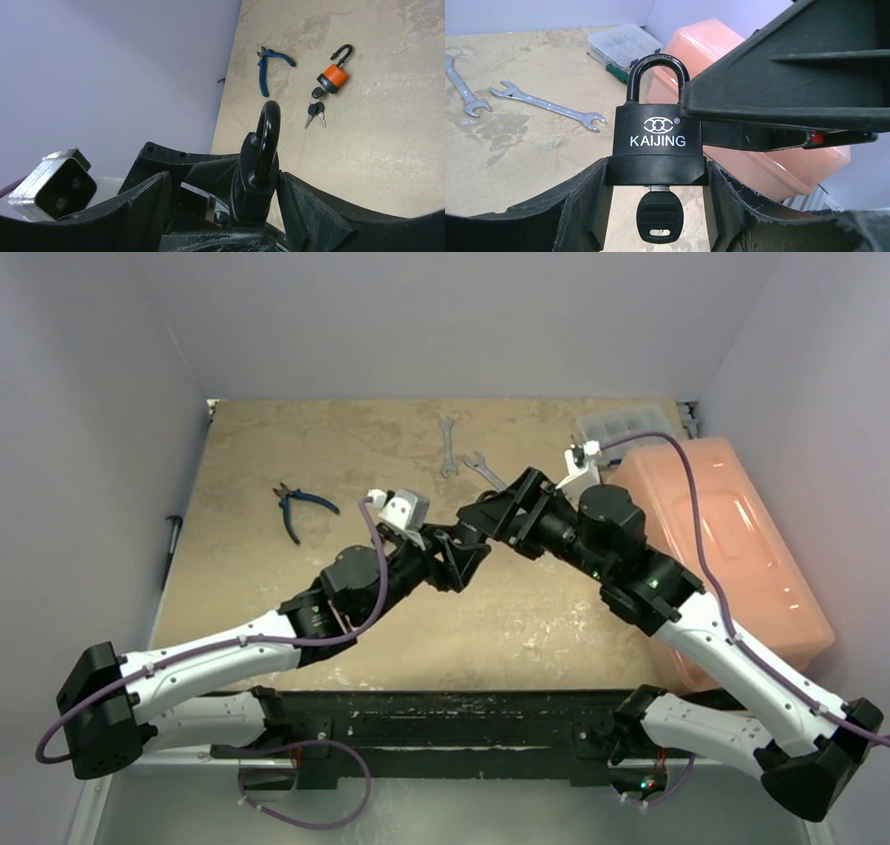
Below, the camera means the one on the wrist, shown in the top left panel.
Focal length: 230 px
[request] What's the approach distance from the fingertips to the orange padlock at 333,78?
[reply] 27.7 centimeters
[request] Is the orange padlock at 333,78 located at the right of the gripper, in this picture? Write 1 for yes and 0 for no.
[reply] 1
